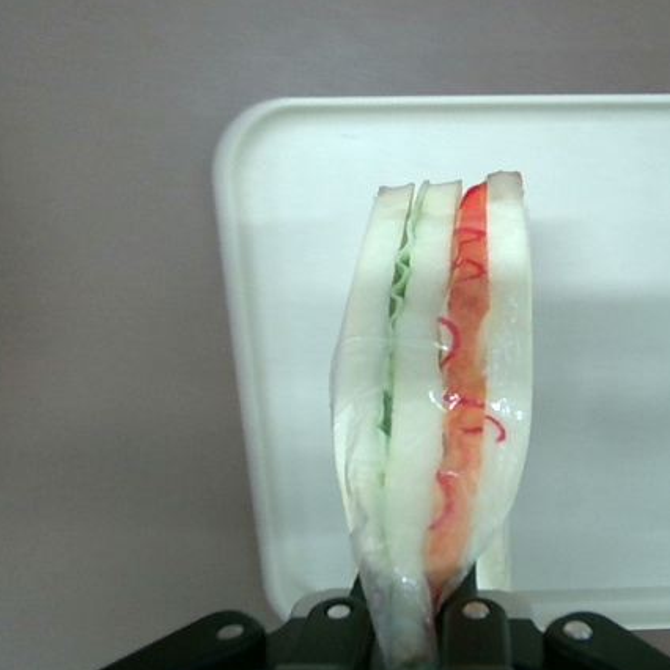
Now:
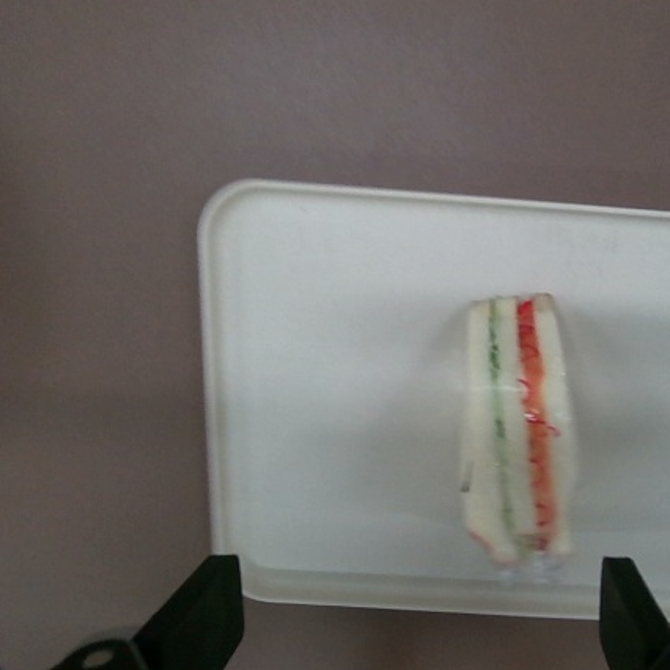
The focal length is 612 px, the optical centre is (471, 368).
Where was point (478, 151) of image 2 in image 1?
[569, 39]
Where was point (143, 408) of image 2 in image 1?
[166, 409]
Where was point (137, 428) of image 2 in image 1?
[160, 435]
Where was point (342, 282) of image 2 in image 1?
hidden
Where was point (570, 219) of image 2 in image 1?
out of view
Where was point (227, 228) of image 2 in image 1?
[253, 169]
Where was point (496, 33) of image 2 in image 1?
out of view
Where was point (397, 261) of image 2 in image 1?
hidden
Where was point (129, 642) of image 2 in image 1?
on the gripper
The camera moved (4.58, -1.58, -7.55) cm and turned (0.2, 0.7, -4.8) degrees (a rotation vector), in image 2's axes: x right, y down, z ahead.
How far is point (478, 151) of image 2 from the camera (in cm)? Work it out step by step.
In image 1: (569, 39)
Lens distortion: small
Without the rotation = (569, 39) rotated by (-0.2, -0.7, 4.8) degrees = (588, 51)
Parallax in x = 588 - 478 = 110 px
Pixels from centre = 588 - 471 = 117 px
Depth = (focal length * move right - pixels from centre * move ahead) / parallax = (612 * 4.58 - 117 * (-7.55)) / 110 = (2802.96 - (-883.35)) / 110 = 3686.31 / 110 = 33.5 cm
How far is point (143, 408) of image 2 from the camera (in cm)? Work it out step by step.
In image 1: (166, 409)
Lens distortion: small
Without the rotation = (166, 409) rotated by (-0.2, -0.7, 4.8) degrees = (154, 385)
Parallax in y = 385 - 408 = -23 px
Pixels from centre = 385 - 368 = 17 px
Depth = (focal length * move down - pixels from centre * move ahead) / parallax = (612 * (-1.58) - 17 * (-7.55)) / (-23) = (-966.96 - (-128.35)) / (-23) = -838.61 / (-23) = 36.5 cm
